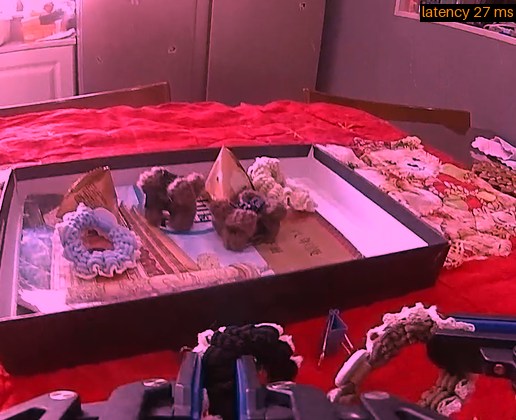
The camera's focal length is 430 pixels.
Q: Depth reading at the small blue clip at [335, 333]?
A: 9.6 inches
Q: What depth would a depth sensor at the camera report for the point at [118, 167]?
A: 15.5 inches
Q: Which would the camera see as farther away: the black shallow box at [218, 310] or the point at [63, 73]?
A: The point at [63, 73]
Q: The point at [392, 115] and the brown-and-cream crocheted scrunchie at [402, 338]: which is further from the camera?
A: The point at [392, 115]
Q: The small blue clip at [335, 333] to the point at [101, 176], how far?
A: 8.4 inches
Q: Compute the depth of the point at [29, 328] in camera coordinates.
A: 7.5 inches
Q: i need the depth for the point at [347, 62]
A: 62.9 inches
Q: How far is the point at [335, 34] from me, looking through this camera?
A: 64.2 inches
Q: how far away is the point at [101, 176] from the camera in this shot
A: 12.8 inches
